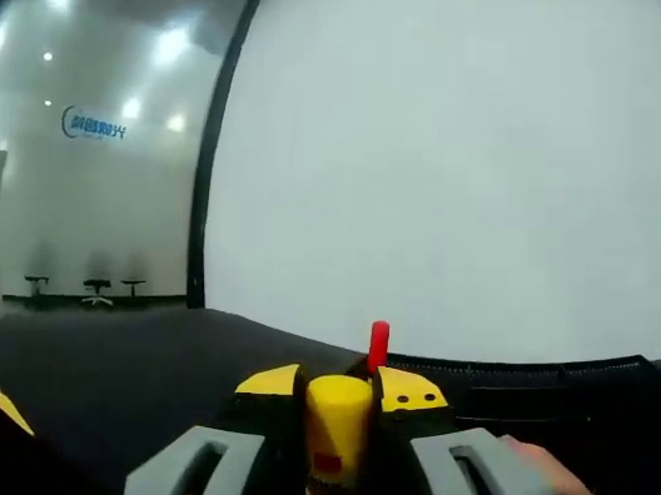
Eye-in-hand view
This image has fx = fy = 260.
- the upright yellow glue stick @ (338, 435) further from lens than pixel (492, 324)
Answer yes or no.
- no
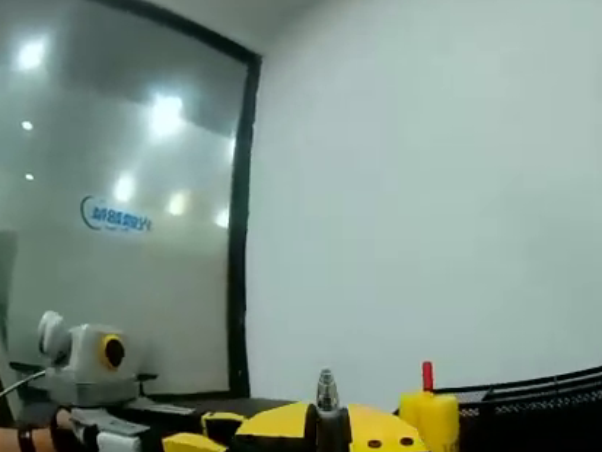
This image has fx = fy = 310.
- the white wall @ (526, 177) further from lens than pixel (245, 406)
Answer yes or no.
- no
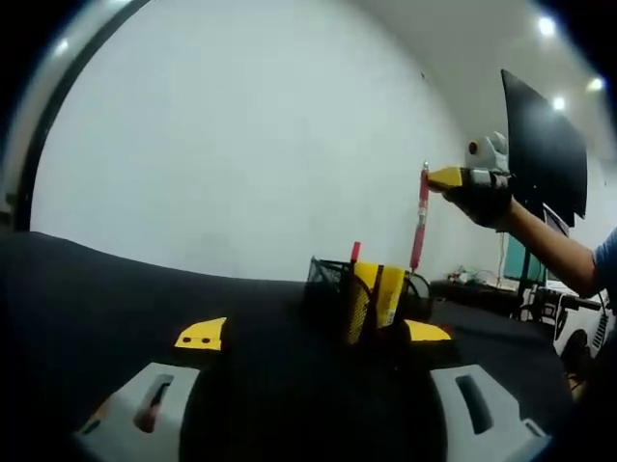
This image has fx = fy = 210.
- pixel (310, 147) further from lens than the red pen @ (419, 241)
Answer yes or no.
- yes
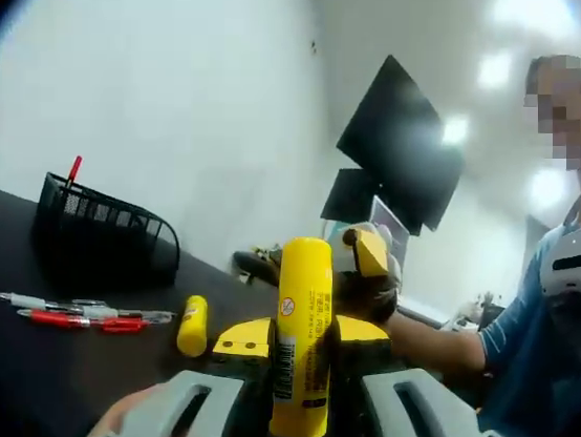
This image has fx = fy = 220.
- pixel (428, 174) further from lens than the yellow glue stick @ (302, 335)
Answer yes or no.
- yes
